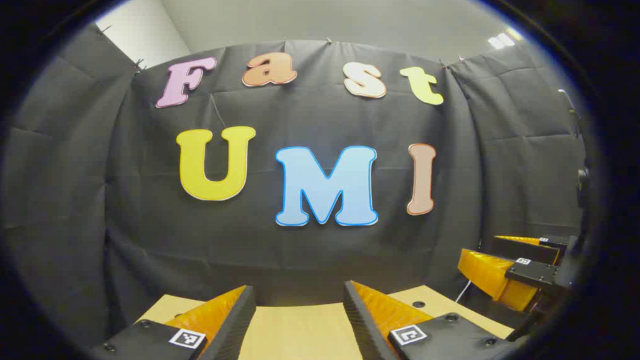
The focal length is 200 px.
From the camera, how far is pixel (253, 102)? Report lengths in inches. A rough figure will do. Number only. 23
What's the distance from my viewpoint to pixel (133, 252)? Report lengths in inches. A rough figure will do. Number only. 19
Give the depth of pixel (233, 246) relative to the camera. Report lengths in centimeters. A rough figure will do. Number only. 55
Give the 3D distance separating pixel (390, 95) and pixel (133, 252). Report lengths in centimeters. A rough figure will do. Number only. 123
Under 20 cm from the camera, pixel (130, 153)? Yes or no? No.
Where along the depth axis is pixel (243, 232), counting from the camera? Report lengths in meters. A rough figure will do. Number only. 0.56
